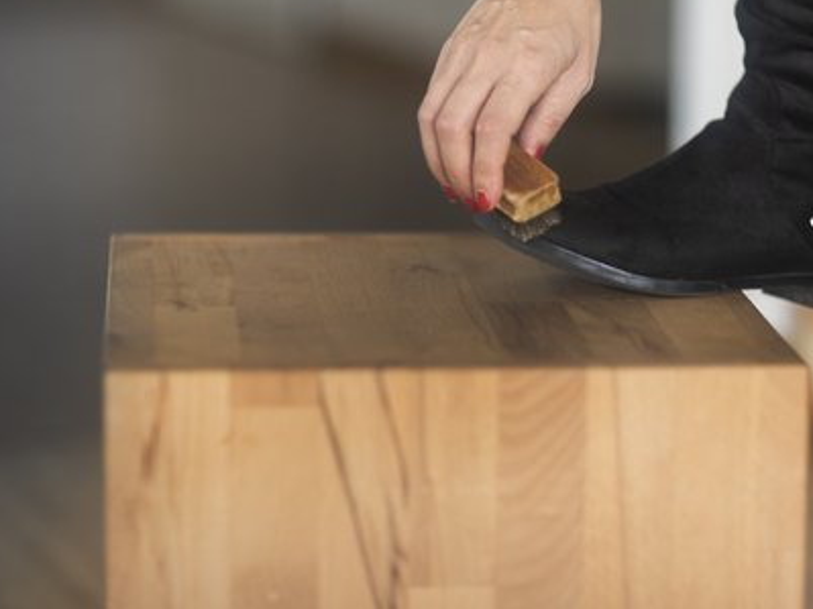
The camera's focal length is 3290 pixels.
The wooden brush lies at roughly 1.9 m from the camera.
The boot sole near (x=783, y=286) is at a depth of 2.0 m.
